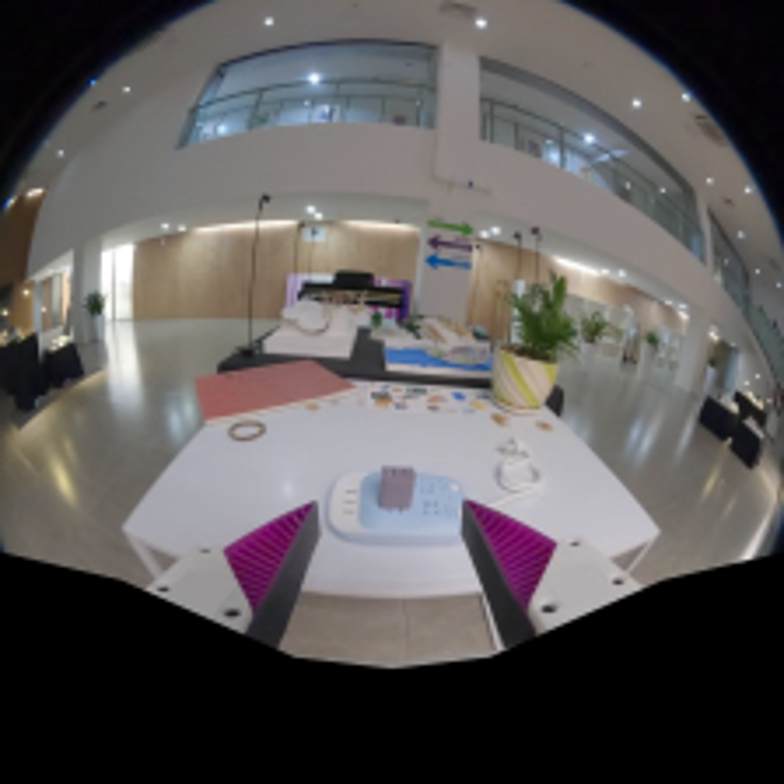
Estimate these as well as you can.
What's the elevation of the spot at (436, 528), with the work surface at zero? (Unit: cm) About 3.1 cm
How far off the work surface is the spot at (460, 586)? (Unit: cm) About 0.0 cm
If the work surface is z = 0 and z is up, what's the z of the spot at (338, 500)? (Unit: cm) About 2.4 cm
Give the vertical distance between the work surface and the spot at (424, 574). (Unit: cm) About 0.0 cm
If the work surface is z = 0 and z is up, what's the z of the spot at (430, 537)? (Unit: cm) About 2.2 cm
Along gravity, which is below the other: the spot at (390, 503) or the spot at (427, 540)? The spot at (427, 540)
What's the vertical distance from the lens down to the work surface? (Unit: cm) About 29.2 cm
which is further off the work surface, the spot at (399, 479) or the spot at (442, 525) The spot at (399, 479)
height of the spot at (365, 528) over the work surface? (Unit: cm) About 2.5 cm
